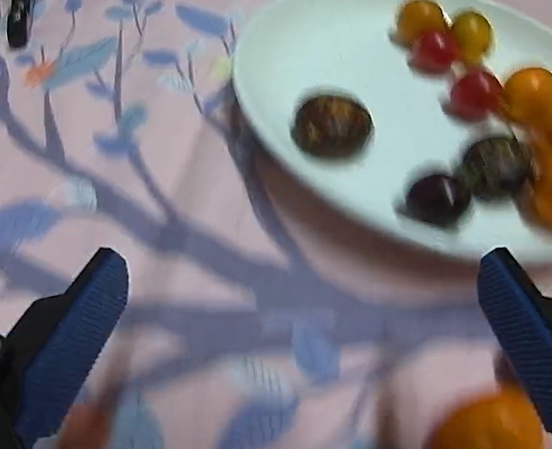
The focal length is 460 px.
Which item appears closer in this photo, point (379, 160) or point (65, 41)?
point (379, 160)

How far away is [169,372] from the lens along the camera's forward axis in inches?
6.53

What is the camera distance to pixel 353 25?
305 millimetres

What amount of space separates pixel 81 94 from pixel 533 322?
26.4 centimetres

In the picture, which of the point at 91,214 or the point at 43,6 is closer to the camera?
the point at 91,214

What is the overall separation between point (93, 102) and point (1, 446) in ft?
0.775

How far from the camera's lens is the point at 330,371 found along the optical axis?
0.173 meters

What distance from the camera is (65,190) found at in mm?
217

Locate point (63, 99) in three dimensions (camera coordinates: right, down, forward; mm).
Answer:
(-132, -71, 257)

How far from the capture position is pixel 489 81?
0.774 feet

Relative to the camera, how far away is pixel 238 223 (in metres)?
0.210

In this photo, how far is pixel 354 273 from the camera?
0.199 meters

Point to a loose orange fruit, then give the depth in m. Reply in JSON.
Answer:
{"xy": [486, 436], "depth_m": 0.133}

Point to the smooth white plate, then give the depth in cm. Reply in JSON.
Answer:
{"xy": [271, 67], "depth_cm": 25.6}

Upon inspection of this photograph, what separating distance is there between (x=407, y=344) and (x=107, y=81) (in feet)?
0.745

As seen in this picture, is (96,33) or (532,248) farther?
(96,33)

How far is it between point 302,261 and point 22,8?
28.1 cm

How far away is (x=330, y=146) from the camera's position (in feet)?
0.717

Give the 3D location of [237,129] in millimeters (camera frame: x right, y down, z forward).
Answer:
(-21, -50, 245)
